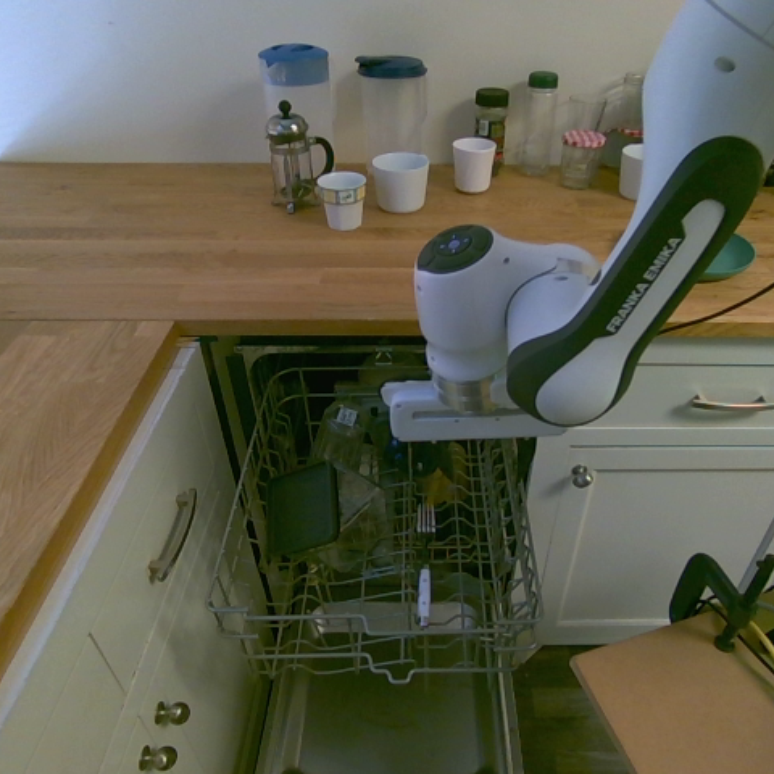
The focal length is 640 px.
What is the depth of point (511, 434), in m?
0.707
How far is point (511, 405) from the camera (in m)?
0.657
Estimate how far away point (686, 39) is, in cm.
43.0
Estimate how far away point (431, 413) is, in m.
0.701
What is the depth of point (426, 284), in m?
0.555
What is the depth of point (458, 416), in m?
0.700
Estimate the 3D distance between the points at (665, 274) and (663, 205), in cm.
4.9
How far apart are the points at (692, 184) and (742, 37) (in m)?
0.091
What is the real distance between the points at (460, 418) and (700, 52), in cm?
40.0
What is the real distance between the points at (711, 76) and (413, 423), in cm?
42.8
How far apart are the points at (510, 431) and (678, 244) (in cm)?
30.7
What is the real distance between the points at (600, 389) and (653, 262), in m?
0.108
